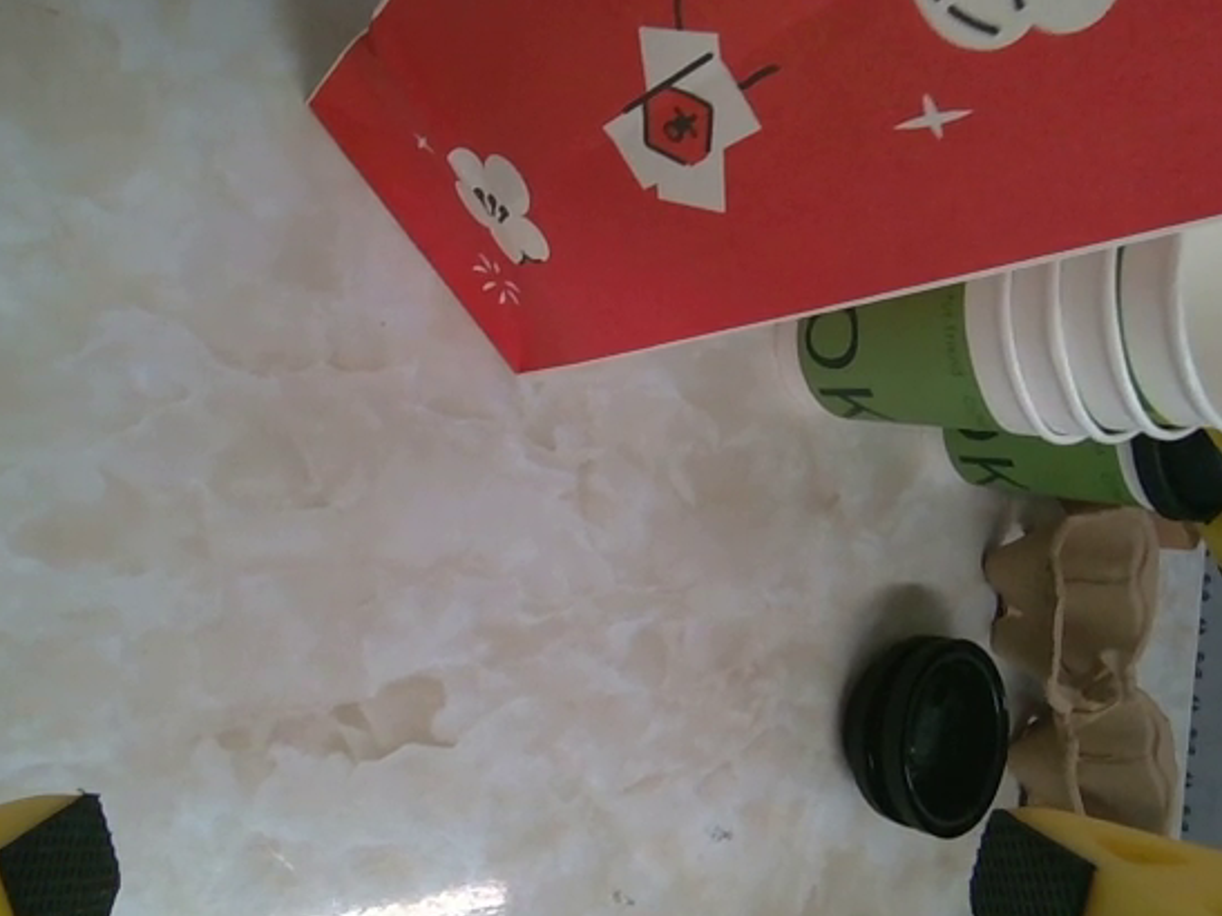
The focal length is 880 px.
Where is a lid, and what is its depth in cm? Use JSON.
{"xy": [928, 736], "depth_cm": 41.8}
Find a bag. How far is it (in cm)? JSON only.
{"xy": [798, 139], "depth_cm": 16.2}
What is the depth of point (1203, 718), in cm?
66.4
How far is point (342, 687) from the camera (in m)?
0.284
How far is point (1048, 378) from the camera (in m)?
0.271
